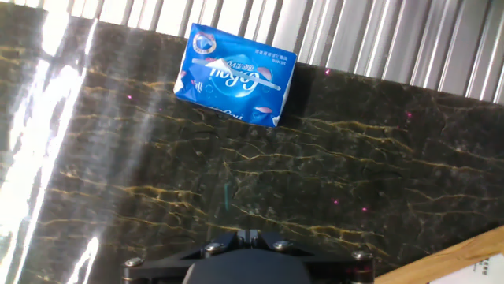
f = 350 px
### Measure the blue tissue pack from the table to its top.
roughly 5.8 centimeters

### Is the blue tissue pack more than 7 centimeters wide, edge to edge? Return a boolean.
true

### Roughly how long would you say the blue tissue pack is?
roughly 13.8 centimeters

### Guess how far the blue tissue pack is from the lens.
roughly 43.6 centimeters

